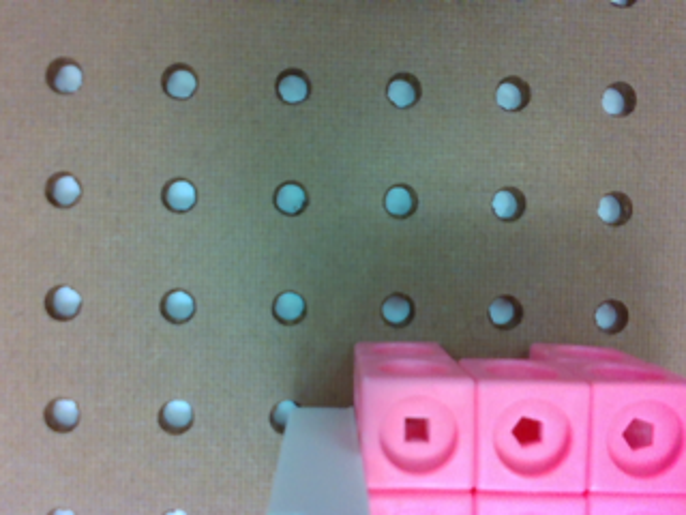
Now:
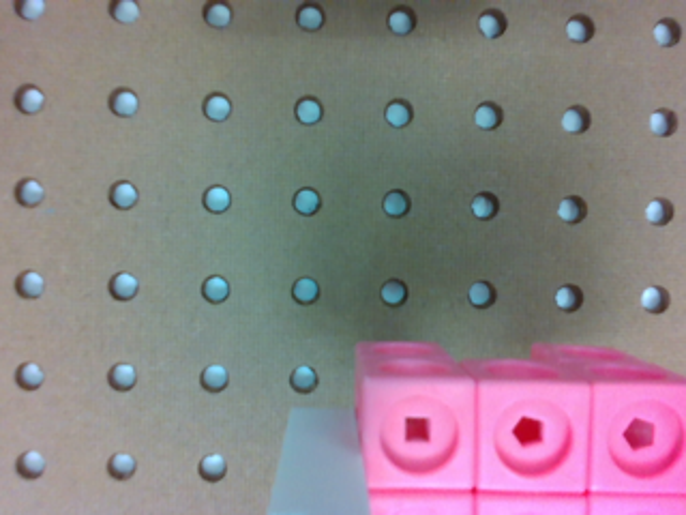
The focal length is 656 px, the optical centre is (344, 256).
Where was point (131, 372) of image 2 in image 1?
[74, 408]
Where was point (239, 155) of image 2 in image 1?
[207, 141]
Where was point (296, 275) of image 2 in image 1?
[278, 289]
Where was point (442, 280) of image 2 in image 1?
[456, 294]
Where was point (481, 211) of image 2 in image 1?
[503, 210]
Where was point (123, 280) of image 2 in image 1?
[63, 294]
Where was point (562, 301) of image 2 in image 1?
[603, 320]
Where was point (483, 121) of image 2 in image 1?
[506, 100]
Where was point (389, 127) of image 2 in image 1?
[391, 108]
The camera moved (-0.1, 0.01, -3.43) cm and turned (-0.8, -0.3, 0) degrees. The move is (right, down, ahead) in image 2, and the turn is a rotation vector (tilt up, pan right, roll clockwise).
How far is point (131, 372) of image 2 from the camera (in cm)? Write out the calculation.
In image 1: (74, 408)
Lens distortion: small
With the camera's turn undone = (74, 408) rotated by (0.8, 0.3, 0) degrees = (79, 398)
Parallax in x = 79 - 131 = -52 px
Pixels from centre = 79 - 344 = -265 px
Depth = (focal length × move right - pixels from centre × move ahead) / parallax = (656 × (-0.1) - (-265) × (-3.43)) / (-52) = (-65.6 - 908.95) / (-52) = -974.55 / (-52) = 18.7 cm
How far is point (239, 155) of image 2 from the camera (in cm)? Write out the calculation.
In image 1: (207, 141)
Lens distortion: small
With the camera's turn undone = (207, 141) rotated by (0.8, 0.3, 0) degrees = (210, 132)
Parallax in x = 210 - 239 = -29 px
Pixels from centre = 210 - 344 = -134 px
Depth = (focal length × move right - pixels from centre × move ahead) / parallax = (656 × (-0.1) - (-134) × (-3.43)) / (-29) = (-65.6 - 459.62) / (-29) = -525.22 / (-29) = 18.1 cm
